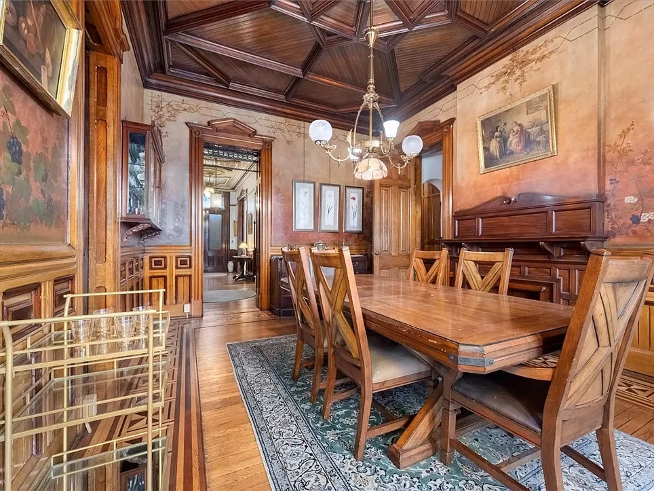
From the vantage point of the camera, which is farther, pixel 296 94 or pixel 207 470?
pixel 296 94

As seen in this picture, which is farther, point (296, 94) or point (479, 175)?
point (296, 94)

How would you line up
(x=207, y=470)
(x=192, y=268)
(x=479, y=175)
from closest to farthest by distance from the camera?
(x=207, y=470) → (x=479, y=175) → (x=192, y=268)

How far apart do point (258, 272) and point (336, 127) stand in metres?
2.92

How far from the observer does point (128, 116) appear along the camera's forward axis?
9.94 ft

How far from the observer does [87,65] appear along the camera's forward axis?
7.06ft

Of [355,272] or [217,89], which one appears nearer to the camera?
[217,89]

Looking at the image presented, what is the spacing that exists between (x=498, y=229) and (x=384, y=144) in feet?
5.41

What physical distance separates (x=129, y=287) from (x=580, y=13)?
4909 millimetres

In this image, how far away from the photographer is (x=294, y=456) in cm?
148

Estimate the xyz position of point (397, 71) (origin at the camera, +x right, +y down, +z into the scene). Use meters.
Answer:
(0.99, -2.41, 4.11)

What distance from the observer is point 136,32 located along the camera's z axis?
3085mm

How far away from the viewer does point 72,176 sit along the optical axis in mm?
1628

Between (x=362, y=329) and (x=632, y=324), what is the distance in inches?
40.0

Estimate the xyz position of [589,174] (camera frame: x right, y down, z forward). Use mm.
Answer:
(2383, -642, 2588)

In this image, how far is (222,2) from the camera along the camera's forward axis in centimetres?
296

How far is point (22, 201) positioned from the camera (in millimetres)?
1141

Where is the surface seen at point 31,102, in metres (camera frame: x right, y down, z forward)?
(-1.14, -0.55, 1.20)

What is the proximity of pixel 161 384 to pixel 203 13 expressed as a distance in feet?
11.5

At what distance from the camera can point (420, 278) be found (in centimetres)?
284

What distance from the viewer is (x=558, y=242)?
8.76ft

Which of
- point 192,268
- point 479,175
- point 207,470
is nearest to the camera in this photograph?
point 207,470

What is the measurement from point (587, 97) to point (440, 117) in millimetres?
1982
